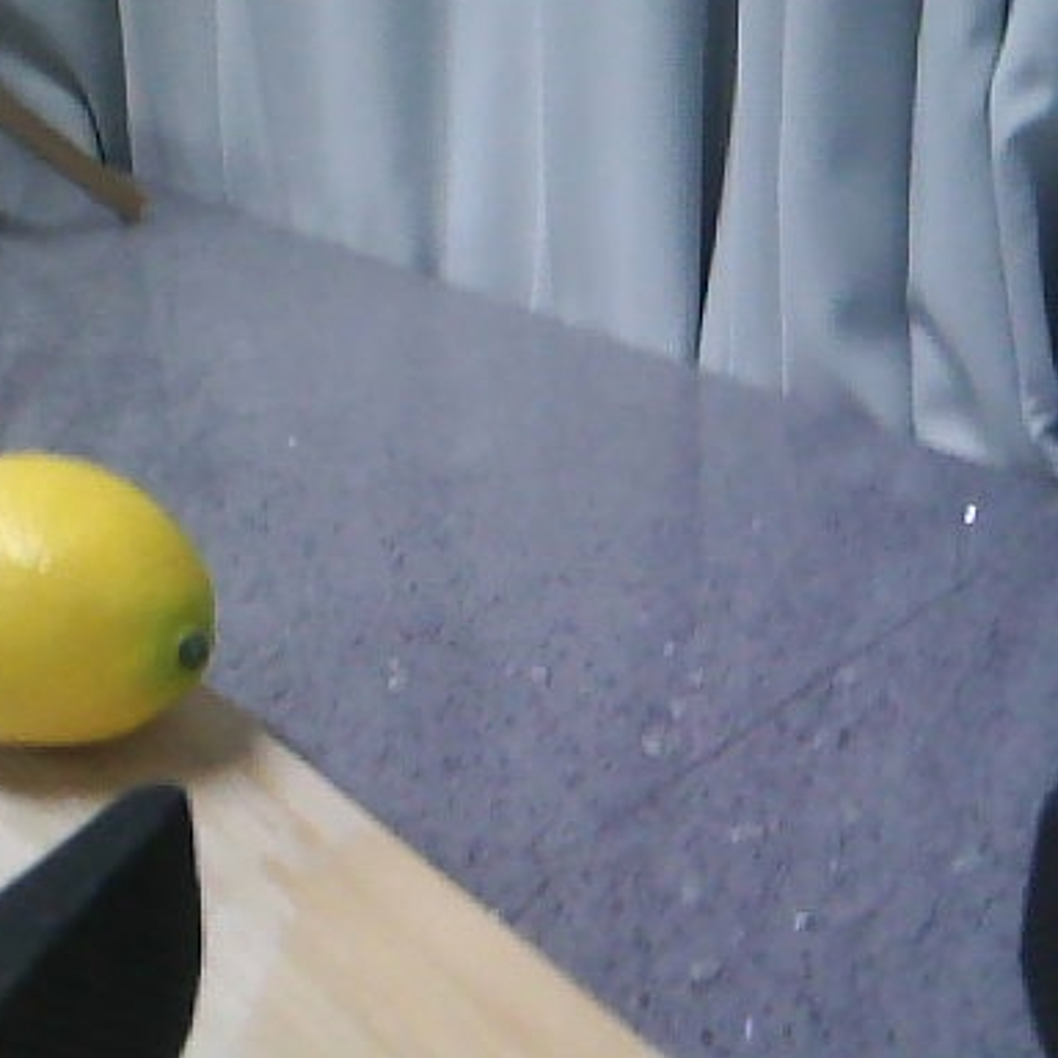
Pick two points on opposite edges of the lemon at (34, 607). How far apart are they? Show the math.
Actual span ≈ 6.5 cm
Endpoints: (34, 453), (34, 745)
Span in pixels = 745 − 453 = 292 px
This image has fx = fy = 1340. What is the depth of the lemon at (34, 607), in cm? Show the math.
Depth = focal length × actual span ÷ span in pixels = 1340 × 6.5 ÷ 292 = 29.8 cm
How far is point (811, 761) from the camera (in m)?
0.358
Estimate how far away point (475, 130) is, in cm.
72.5
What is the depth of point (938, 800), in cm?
34.6
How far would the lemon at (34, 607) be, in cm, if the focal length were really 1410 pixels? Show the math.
Depth = focal length × actual span ÷ span in pixels = 1410 × 6.5 ÷ 292 = 31.4 cm
